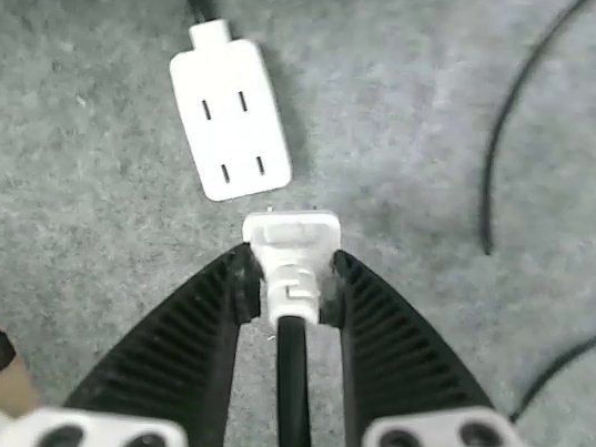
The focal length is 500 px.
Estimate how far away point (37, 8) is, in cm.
16.5
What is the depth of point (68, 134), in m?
0.181
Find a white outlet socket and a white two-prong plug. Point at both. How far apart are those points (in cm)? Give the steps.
White outlet socket: pixel (231, 120), depth ~ 16.8 cm
White two-prong plug: pixel (293, 243), depth ~ 13.1 cm
Difference across the image ~ 4.4 cm
Depth difference = 16.8 - 13.1 = 3.7 cm
Distance = sqrt(difference across the image**2 + depth difference**2) = sqrt(4.4**2 + 3.7**2) = 5.7 cm
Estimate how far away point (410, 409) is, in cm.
8.2
